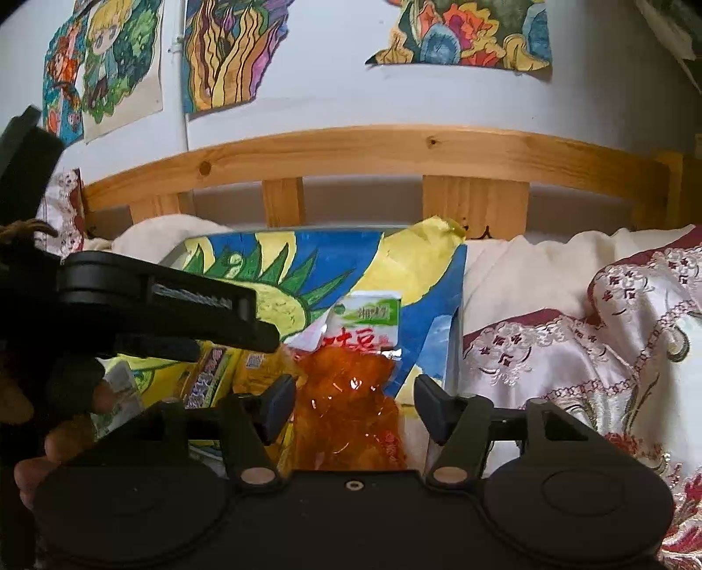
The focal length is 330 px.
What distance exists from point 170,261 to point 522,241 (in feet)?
1.370

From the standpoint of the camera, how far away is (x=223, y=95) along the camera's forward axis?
0.381m

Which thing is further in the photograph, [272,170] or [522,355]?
[272,170]

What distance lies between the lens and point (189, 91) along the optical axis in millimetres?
382

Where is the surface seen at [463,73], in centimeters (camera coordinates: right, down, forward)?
(13.1, -28.0, 31.3)

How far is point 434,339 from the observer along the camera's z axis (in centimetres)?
22.9

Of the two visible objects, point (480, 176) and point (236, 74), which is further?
point (236, 74)

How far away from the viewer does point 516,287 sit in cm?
24.6

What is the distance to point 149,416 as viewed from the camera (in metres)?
0.073

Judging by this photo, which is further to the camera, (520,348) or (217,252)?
(217,252)

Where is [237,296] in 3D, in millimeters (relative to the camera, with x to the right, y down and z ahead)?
(-52, -3, 138)

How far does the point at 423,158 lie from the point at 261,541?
343 mm

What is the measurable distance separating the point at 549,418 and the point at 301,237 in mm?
322

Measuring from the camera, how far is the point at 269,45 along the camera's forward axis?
0.336 m

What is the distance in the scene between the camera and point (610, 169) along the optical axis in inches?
10.37

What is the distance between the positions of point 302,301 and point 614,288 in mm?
268

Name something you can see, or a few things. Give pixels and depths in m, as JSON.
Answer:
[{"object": "wooden bed rail", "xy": [373, 149], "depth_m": 0.321}]

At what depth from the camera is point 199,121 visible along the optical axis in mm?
407
